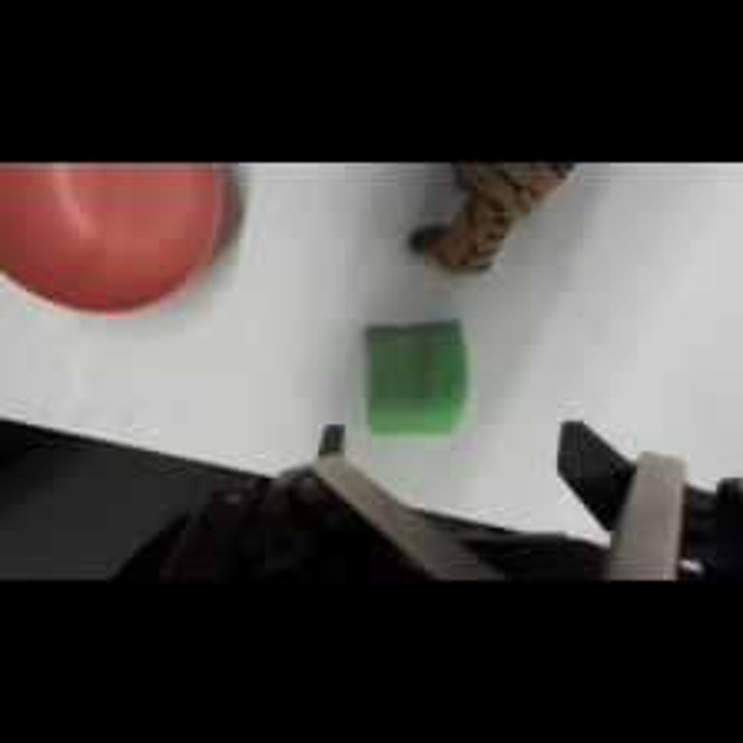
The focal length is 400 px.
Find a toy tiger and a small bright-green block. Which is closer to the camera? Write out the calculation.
Toy tiger: pixel (499, 194), depth ~ 24.2 cm
Small bright-green block: pixel (416, 376), depth ~ 31.1 cm
Depths: 24.2 < 31.1
Answer: toy tiger
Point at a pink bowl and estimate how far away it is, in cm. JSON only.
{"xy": [77, 237], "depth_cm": 29.8}
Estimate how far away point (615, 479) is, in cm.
11.3
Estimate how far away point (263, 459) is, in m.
0.38
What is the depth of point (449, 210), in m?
0.25
